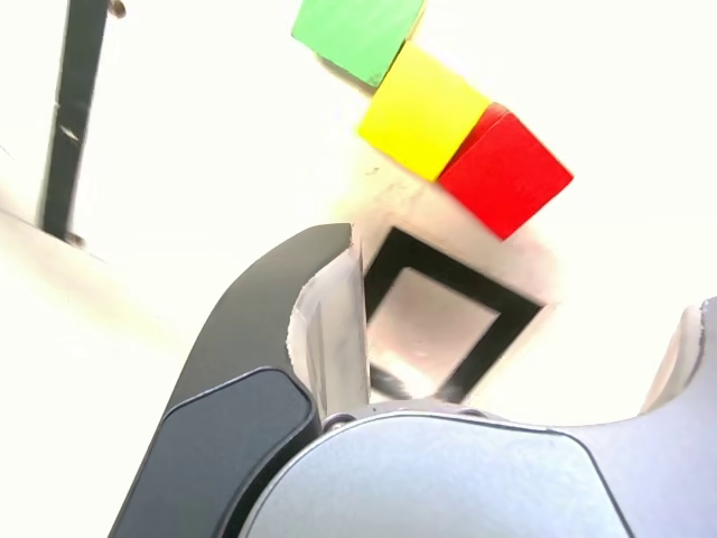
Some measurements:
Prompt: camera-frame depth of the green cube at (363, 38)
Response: 16.5 centimeters, roughly.

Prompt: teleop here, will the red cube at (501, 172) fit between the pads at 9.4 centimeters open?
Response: Yep

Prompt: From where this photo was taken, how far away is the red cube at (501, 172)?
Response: Its depth is about 17.8 centimeters.

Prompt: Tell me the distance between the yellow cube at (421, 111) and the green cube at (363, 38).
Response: They're about 3.5 centimeters apart.

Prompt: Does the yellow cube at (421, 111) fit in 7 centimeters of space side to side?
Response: Yep

